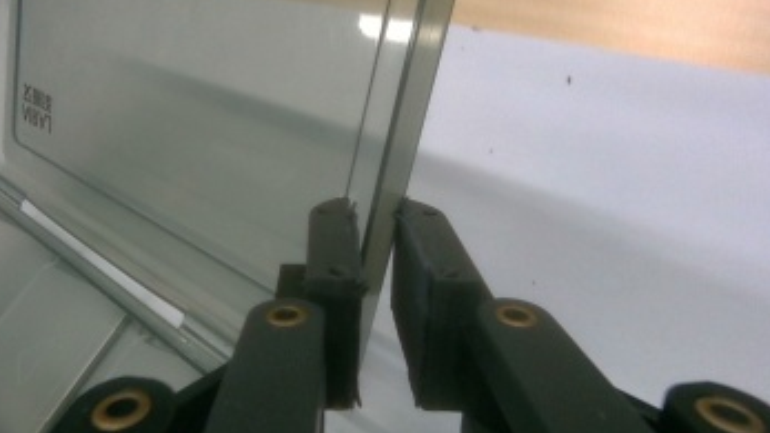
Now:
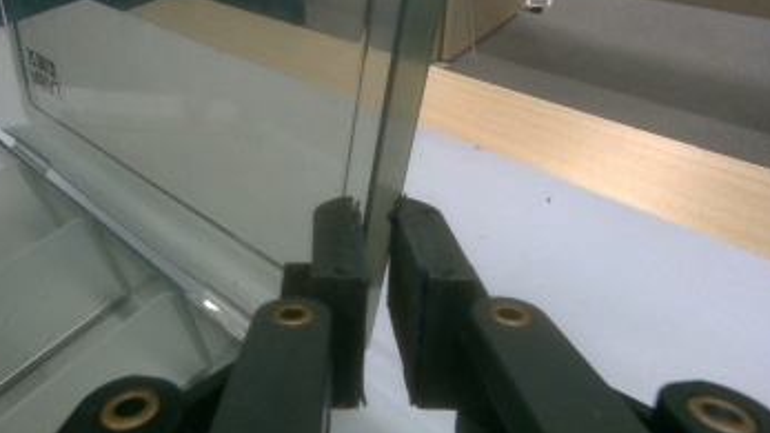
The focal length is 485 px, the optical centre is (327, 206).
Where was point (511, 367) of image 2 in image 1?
on the gripper
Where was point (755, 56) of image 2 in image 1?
out of view
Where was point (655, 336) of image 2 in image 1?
[710, 238]
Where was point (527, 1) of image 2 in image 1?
out of view
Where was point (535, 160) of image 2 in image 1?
[556, 17]
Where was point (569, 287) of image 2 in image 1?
[598, 195]
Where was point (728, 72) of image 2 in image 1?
out of view
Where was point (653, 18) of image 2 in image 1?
out of view
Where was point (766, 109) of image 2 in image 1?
out of view
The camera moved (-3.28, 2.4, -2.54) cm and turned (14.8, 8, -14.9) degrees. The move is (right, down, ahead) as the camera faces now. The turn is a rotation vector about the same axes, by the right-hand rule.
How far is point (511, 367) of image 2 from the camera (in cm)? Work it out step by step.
In image 1: it moves with the camera, so can't triangulate
Estimated depth ≈ 5.9 cm
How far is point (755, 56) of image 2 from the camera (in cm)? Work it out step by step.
In image 1: out of view, so can't triangulate
Estimated depth ≈ 162.8 cm
